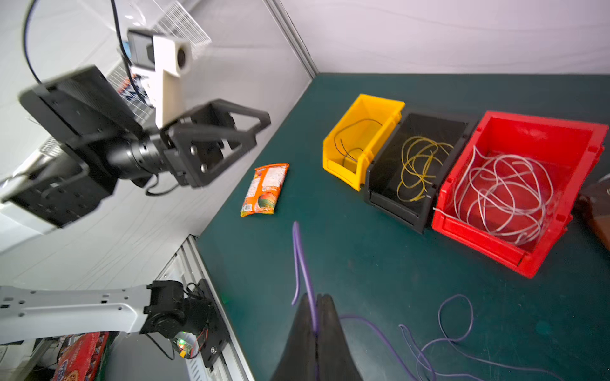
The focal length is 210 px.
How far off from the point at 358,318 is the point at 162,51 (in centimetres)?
41.8

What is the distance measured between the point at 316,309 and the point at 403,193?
1.232ft

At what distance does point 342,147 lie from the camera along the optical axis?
0.508 meters

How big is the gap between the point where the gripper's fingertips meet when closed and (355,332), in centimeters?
31.0

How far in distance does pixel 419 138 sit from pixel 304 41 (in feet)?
1.941

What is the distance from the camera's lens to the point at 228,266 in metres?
0.569

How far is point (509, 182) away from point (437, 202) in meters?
0.117

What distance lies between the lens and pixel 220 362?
441 millimetres

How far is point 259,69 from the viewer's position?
0.715m

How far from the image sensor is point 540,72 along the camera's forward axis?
0.418 metres

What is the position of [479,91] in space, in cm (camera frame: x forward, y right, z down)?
(45.0, 35.0, -18.3)

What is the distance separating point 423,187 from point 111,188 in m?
0.469

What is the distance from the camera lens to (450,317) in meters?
0.296

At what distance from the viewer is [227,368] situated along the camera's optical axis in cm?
42.8

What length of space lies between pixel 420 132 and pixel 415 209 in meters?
0.148

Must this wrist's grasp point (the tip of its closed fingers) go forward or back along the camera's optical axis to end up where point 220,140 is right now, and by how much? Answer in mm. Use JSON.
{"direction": "forward", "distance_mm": 142}

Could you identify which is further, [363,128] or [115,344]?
[115,344]

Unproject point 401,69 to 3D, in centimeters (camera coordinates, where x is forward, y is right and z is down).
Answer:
(62.7, 26.0, -31.7)

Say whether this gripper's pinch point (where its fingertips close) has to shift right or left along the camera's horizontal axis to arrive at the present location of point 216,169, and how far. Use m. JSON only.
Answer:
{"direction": "left", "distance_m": 0.105}

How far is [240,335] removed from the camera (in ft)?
1.476

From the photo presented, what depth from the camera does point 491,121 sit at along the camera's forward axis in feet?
1.058

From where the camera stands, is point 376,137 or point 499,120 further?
point 376,137

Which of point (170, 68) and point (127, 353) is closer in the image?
point (170, 68)

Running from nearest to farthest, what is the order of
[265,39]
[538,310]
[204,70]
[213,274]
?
1. [538,310]
2. [213,274]
3. [204,70]
4. [265,39]

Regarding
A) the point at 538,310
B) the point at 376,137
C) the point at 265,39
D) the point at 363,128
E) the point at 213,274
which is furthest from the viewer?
the point at 265,39

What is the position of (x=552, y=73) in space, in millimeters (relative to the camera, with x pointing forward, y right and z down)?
(406, 458, -200)

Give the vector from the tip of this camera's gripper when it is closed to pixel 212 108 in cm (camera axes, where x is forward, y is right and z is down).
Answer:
(14.4, -11.3, -13.1)
